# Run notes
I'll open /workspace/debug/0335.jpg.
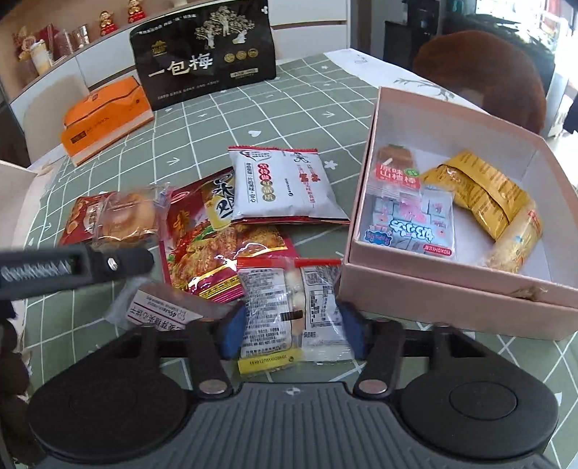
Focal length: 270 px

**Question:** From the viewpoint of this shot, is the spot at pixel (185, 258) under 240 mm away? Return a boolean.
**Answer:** true

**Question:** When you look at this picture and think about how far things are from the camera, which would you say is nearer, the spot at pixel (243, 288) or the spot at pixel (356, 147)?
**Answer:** the spot at pixel (243, 288)

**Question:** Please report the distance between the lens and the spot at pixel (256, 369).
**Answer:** 133 mm

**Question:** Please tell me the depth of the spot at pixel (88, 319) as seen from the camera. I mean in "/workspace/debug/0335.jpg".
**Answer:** 168 mm

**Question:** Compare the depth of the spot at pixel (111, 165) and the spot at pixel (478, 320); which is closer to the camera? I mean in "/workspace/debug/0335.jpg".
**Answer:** the spot at pixel (478, 320)

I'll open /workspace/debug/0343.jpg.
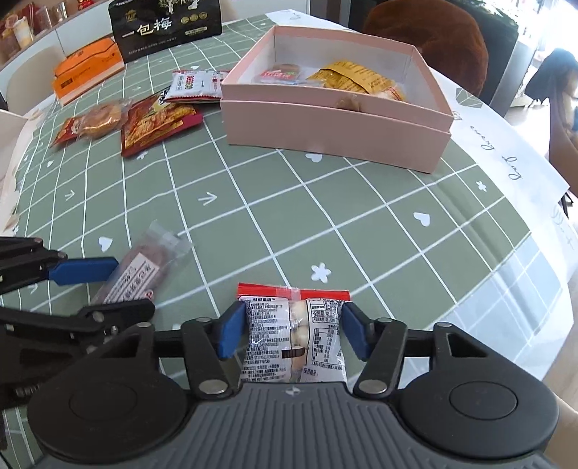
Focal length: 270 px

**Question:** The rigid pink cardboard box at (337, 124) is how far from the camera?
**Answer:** 208 mm

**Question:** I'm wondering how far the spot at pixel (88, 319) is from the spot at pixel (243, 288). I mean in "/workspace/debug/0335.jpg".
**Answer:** 142 mm

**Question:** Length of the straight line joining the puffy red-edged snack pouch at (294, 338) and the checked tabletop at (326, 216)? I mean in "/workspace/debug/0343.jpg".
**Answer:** 103 mm

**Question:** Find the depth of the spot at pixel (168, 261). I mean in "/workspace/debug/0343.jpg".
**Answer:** 182 mm

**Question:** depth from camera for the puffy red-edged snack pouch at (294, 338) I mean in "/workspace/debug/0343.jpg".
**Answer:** 125 mm

